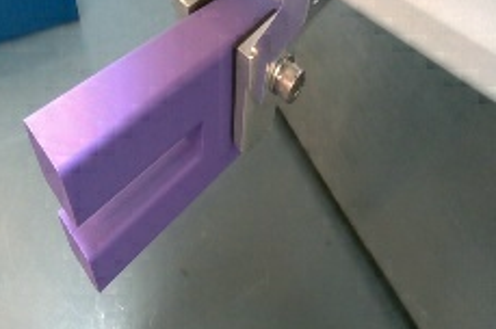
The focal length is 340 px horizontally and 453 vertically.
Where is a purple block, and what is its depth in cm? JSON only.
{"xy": [124, 150], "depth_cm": 10.4}
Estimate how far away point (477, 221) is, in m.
0.174
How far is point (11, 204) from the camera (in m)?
0.212
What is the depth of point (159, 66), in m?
0.113
